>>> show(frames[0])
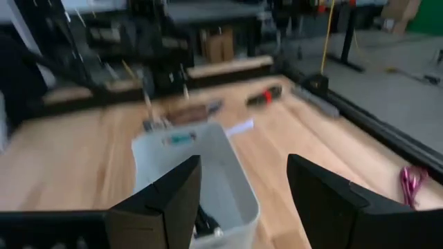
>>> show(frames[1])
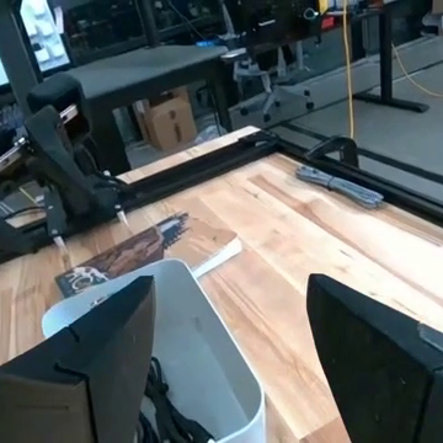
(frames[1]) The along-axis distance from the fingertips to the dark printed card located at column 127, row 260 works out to 0.395 m.
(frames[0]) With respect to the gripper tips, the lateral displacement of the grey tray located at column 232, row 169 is 0.003 m to the left.
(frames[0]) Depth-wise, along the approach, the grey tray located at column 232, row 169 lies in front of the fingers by 0.188 m.
